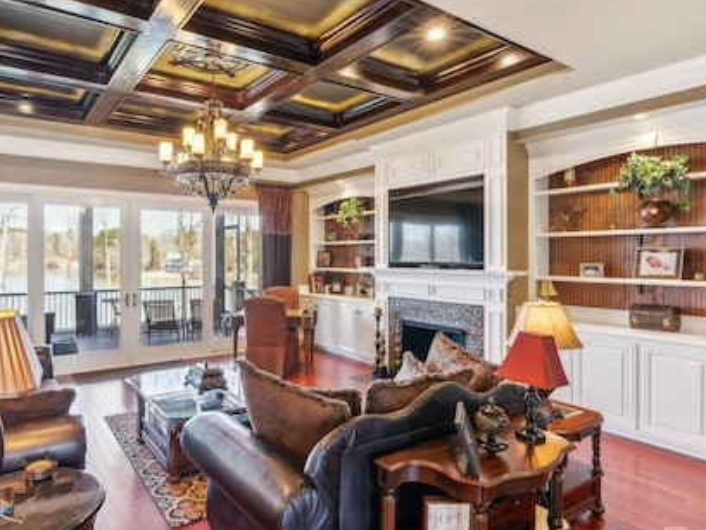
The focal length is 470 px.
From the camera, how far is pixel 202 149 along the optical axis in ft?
11.8

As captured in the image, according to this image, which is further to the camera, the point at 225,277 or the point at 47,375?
the point at 225,277

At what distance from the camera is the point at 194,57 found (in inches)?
141

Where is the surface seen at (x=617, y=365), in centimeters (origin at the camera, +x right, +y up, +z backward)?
(213, -82, -422)

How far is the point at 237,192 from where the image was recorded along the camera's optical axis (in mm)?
6984

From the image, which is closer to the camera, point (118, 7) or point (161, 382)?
point (118, 7)

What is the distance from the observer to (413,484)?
78.3 inches

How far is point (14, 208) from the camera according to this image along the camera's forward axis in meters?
5.12

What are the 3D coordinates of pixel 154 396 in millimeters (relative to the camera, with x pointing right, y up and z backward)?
(-1581, -1037, -3533)

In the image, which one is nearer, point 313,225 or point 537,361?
point 537,361

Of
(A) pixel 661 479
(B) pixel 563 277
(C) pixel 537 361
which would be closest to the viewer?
(C) pixel 537 361

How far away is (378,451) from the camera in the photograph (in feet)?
5.94

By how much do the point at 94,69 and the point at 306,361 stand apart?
4215mm

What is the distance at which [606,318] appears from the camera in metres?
4.76

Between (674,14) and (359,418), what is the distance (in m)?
2.89

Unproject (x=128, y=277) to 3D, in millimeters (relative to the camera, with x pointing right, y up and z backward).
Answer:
(-3040, -161, -5956)

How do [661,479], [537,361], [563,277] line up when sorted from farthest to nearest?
[563,277] > [661,479] > [537,361]

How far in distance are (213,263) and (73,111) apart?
2.86 m

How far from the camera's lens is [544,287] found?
4430mm

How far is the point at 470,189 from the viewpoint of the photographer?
4.99 m

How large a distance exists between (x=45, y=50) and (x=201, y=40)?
139 centimetres

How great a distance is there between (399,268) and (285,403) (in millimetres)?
3967

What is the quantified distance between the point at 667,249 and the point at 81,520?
15.2ft
